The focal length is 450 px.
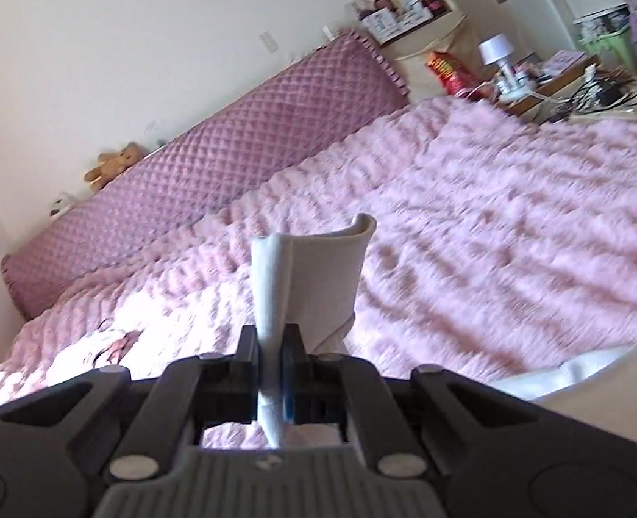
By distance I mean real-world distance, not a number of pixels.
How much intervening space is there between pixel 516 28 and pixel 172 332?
87.11 inches

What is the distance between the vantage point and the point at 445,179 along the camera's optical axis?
103.9cm

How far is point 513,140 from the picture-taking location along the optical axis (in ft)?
3.217

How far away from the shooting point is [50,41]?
1868 mm

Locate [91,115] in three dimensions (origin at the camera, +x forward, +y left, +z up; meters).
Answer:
(2.005, 1.122, 0.709)

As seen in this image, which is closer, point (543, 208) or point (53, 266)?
point (543, 208)

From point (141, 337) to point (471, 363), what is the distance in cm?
111.9

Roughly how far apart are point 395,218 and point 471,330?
0.559 m

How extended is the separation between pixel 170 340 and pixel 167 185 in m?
0.948

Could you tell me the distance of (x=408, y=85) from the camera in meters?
1.828

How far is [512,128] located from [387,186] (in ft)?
1.359

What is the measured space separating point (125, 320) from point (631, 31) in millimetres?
2583

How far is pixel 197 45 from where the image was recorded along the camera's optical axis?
1973 millimetres

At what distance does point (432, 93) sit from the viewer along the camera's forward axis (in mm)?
1772

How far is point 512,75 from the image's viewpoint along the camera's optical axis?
1.264 metres

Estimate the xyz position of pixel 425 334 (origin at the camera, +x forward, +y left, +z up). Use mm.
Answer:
(531, -128, -90)

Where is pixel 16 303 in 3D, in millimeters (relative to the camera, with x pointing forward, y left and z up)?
(1910, 1485, -247)

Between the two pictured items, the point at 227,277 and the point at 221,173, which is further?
the point at 221,173

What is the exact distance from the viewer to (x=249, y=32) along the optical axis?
77.89 inches

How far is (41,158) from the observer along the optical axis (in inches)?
79.79

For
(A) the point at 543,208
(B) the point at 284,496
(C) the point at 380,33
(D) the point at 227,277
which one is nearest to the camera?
(B) the point at 284,496

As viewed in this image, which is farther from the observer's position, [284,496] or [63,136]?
[63,136]

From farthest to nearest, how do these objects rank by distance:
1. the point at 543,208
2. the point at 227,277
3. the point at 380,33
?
1. the point at 380,33
2. the point at 227,277
3. the point at 543,208
